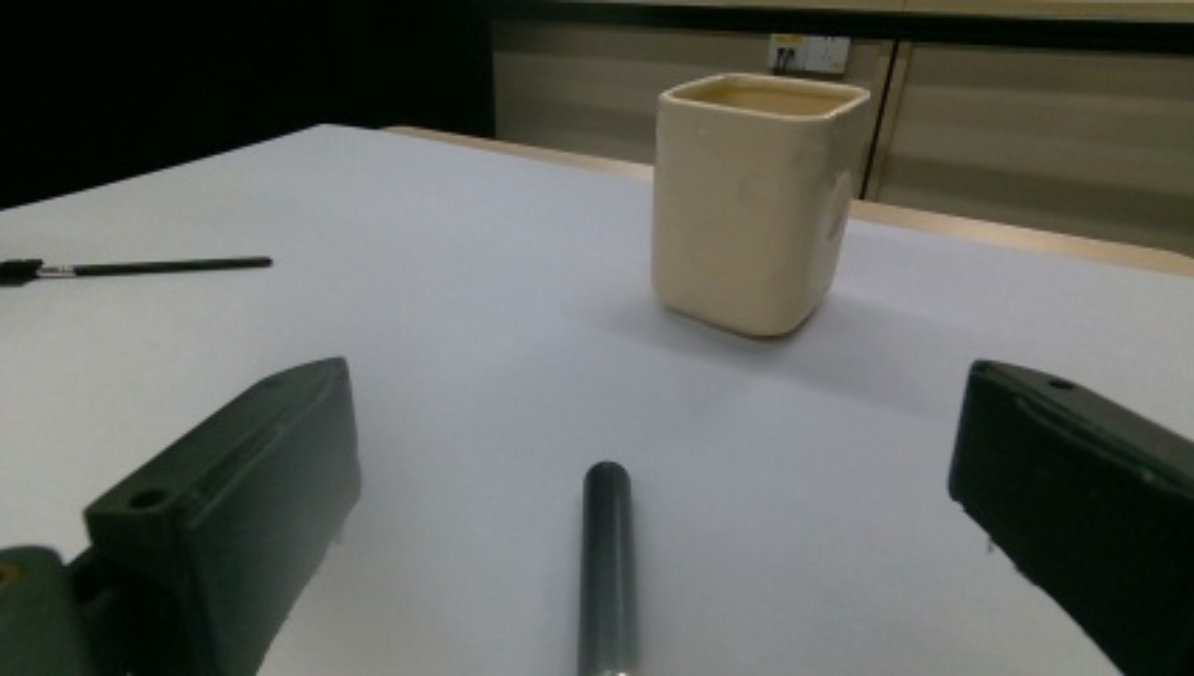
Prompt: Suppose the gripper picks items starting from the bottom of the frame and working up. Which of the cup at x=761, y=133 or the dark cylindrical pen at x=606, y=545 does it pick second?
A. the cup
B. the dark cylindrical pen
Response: A

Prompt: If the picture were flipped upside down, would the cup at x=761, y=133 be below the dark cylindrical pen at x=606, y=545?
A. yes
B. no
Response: A

